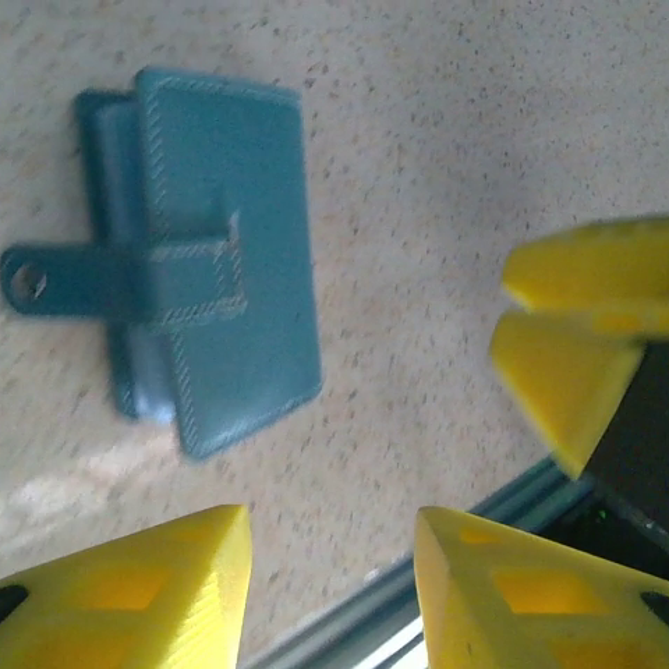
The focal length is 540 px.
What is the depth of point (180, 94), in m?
0.14
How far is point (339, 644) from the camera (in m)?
0.26
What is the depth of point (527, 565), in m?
0.07
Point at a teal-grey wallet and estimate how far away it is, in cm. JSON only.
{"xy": [195, 265], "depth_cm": 14.3}
